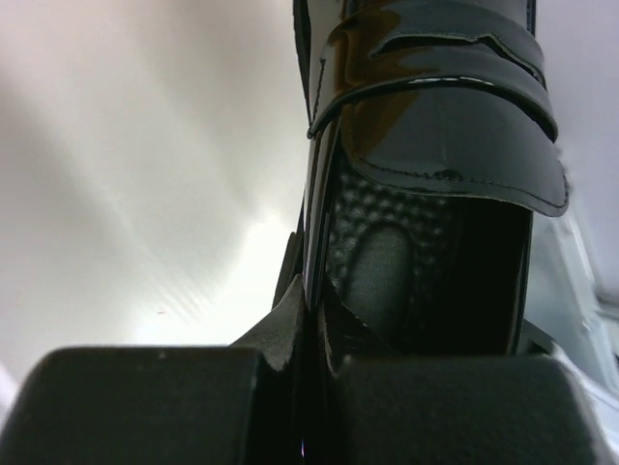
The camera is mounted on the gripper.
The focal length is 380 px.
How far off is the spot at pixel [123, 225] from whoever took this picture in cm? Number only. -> 29.4
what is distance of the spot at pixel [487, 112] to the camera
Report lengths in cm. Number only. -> 10.6
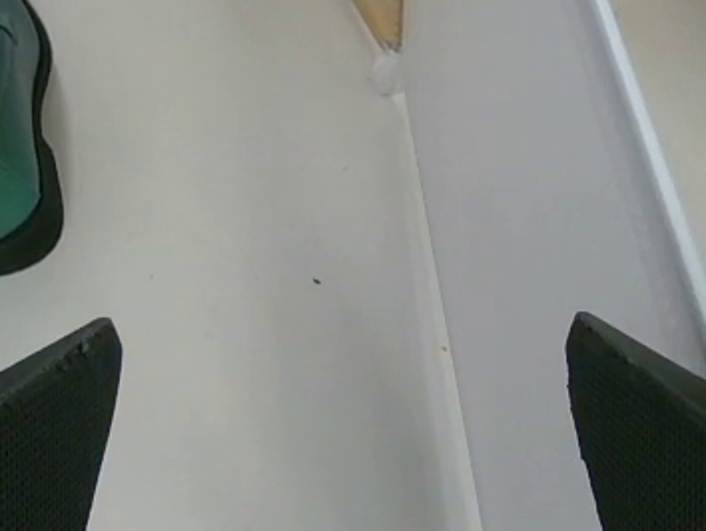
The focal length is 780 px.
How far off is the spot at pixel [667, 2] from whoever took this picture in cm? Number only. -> 56.5
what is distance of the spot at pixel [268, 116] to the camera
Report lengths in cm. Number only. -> 53.4
